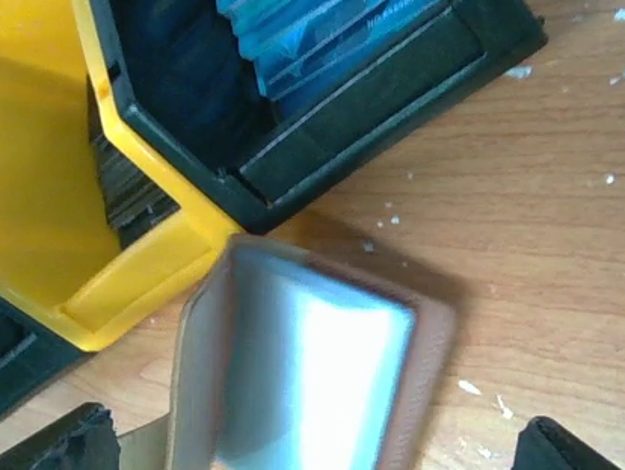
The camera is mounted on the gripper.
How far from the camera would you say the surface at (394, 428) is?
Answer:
209 mm
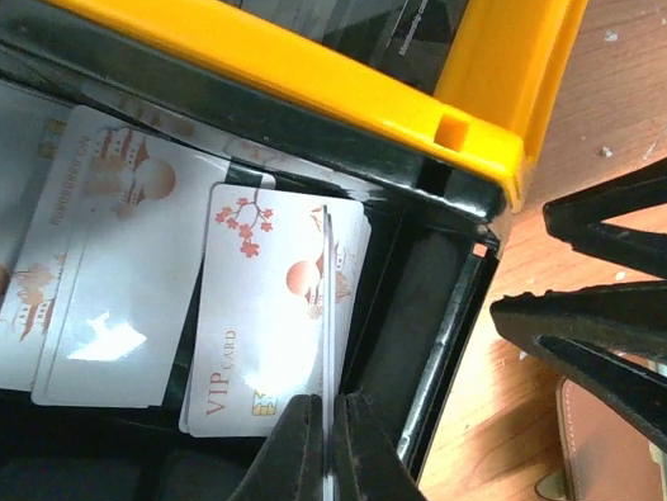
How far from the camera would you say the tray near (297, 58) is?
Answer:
91 mm
